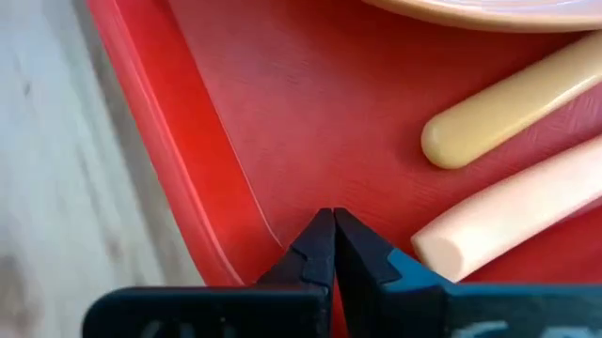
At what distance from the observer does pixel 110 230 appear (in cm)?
11.6

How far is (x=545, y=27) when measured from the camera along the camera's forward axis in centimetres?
9.2

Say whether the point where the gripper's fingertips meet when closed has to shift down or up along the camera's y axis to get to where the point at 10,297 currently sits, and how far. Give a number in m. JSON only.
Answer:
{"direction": "down", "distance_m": 0.032}

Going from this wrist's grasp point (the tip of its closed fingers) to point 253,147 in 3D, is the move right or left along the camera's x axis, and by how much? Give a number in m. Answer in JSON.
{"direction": "left", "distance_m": 0.029}

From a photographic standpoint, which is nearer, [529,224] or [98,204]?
[529,224]

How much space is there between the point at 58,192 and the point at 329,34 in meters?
0.121

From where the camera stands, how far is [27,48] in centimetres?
12.3

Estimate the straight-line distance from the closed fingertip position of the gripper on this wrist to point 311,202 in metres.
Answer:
0.011

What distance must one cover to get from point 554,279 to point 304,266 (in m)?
0.086

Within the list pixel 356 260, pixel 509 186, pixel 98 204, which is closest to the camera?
pixel 356 260

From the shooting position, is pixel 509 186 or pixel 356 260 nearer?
pixel 356 260

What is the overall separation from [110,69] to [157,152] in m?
0.054

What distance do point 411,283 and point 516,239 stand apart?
0.057 m

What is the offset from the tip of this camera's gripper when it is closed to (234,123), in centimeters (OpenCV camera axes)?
(-3.7, -3.6, 0.4)

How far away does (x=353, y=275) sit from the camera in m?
0.077

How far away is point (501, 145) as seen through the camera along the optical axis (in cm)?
10.4

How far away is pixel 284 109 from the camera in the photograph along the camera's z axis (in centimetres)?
11.2

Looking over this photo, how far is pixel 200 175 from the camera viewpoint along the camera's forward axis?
9.6 cm

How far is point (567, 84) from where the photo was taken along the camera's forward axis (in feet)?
0.311

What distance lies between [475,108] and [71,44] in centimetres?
15.3

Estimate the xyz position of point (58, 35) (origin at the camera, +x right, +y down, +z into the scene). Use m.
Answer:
(-0.099, -0.054, 0.121)

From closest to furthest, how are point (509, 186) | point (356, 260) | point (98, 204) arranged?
point (356, 260), point (509, 186), point (98, 204)

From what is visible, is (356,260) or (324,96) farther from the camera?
(324,96)

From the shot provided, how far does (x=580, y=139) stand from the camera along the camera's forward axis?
101 mm

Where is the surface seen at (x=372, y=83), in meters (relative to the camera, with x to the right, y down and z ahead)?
(0.024, -0.031, 0.110)

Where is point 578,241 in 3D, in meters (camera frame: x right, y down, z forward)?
(0.088, 0.023, 0.098)

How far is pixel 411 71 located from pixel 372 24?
0.074 ft
